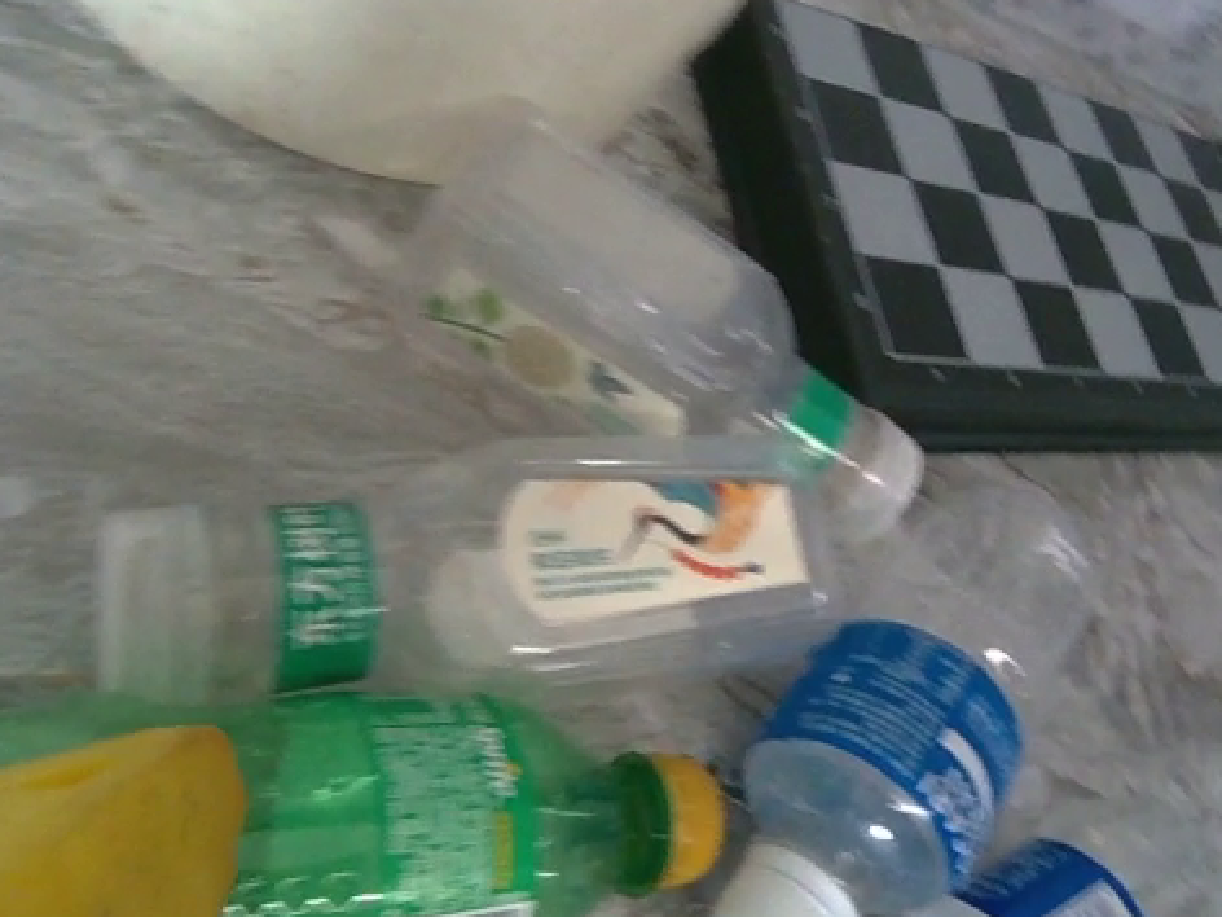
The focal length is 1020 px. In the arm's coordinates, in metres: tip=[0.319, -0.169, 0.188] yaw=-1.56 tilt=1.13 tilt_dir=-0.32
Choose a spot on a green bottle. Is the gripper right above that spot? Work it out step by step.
Green bottle: at (431, 843)
Spot straight below the gripper: (377, 905)
Gap right in the picture ≈ 0.007 m
Gap up in the picture ≈ 0.011 m
Picture right, in the arm's axes = (cos(yaw), sin(yaw)) = (cos(-1.56), sin(-1.56)) = (0.011, -1.000)
Picture up, in the arm's axes = (-sin(yaw), cos(yaw)) = (1.000, 0.011)
Move = gap right * picture right + gap up * picture up = 0.007 * (0.011, -1.000) + 0.011 * (1.000, 0.011) = (0.011, -0.007) m
New position = tip + move = (0.319, -0.169) + (0.011, -0.007) = (0.330, -0.176) m
Length of the move = sqrt(0.011^2 + (-0.007)^2) = 0.013 m
Lined up (within 0.02 m)? 0.013 < 0.02, so yes
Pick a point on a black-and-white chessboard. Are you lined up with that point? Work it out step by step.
Black-and-white chessboard: at (1021, 265)
Spot straight below the gripper: (377, 905)
Gap right in the picture ≈ 0.214 m
Gap up in the picture ≈ 0.247 m
Picture right, in the arm's axes = (cos(yaw), sin(yaw)) = (cos(-1.56), sin(-1.56)) = (0.011, -1.000)
Picture up, in the arm's axes = (-sin(yaw), cos(yaw)) = (1.000, 0.011)
Move = gap right * picture right + gap up * picture up = 0.214 * (0.011, -1.000) + 0.247 * (1.000, 0.011) = (0.249, -0.211) m
New position = tip + move = (0.319, -0.169) + (0.249, -0.211) = (0.568, -0.380) m
Length of the move = sqrt(0.249^2 + (-0.211)^2) = 0.326 m
Lined up (within 0.02 m)? 0.326 >= 0.02, so no
